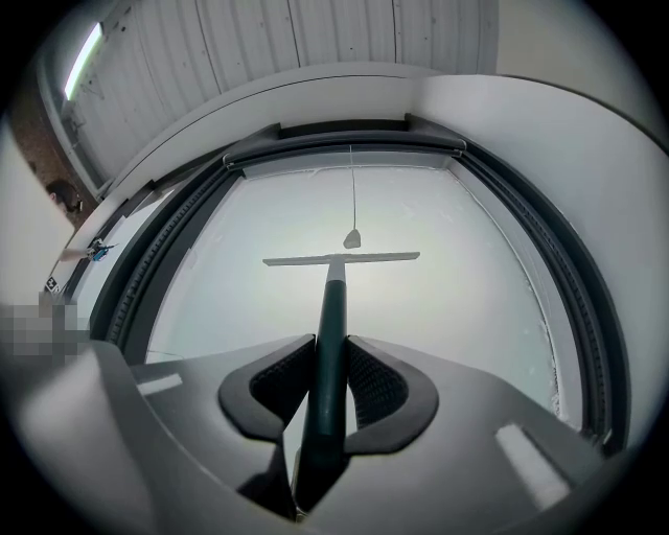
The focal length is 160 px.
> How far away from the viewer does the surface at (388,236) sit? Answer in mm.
about 281 mm
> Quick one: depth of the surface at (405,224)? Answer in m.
about 0.298 m
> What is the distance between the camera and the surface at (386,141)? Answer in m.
about 0.390 m
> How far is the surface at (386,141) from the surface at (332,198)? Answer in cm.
about 25.3 cm
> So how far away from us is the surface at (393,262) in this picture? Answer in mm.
about 247 mm
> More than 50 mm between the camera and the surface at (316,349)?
yep
